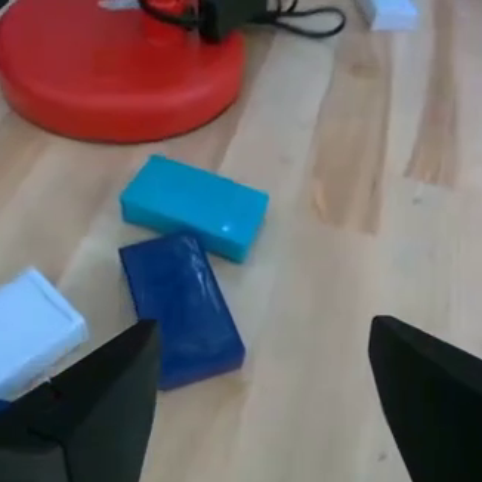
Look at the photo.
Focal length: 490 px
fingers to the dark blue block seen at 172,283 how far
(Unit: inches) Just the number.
3.6

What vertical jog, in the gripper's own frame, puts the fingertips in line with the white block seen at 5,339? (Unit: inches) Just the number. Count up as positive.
-1.2

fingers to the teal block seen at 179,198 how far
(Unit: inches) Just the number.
5.0

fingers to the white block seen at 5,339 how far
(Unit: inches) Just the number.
4.5

